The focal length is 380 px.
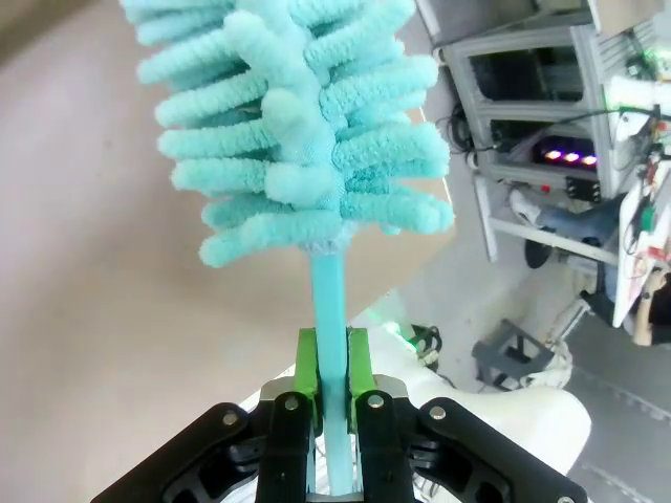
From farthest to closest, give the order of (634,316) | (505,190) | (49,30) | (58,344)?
1. (505,190)
2. (634,316)
3. (58,344)
4. (49,30)

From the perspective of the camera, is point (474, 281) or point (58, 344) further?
point (474, 281)

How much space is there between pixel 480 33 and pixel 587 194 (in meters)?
0.884

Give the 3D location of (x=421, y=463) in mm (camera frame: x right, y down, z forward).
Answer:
(26, 63, 102)

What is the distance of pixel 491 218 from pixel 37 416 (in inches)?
75.94

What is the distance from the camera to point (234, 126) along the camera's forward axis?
0.316 ft

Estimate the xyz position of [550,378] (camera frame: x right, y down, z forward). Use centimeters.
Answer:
(120.2, 68.0, 181.9)

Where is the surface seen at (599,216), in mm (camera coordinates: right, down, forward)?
(1340, -208, 1608)

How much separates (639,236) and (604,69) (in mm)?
639

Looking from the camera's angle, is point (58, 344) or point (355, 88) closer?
point (355, 88)

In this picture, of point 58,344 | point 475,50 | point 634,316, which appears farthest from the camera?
point 634,316

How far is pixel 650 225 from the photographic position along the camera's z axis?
42.79 inches

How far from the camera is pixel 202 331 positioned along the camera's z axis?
353 mm

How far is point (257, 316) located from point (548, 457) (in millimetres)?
343

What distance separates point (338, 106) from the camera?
0.093 meters

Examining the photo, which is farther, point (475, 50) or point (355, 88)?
point (475, 50)

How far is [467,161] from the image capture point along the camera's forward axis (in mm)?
1655

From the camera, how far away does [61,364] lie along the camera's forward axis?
0.938ft

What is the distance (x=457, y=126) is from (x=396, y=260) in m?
1.352

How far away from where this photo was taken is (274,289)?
14.94 inches

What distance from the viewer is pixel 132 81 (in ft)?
0.854

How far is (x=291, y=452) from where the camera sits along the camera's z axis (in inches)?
3.45

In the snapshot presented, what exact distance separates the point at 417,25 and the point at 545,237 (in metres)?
1.079
